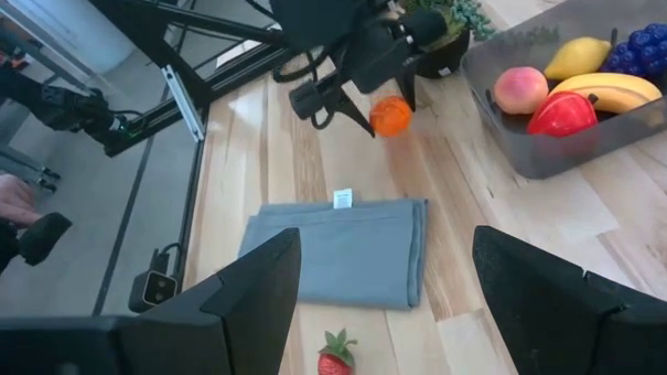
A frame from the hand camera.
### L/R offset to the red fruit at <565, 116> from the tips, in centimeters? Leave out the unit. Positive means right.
+17.8

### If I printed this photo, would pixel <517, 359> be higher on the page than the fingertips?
no

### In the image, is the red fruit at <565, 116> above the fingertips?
yes

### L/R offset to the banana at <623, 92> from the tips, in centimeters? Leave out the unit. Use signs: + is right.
+23.6

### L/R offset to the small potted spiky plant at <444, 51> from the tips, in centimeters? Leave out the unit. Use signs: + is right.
+10.0

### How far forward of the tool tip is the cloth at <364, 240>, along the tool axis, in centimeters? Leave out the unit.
24.2

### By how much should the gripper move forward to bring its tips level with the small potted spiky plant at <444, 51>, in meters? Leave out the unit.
0.374

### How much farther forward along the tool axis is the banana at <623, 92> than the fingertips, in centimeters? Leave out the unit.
23.9

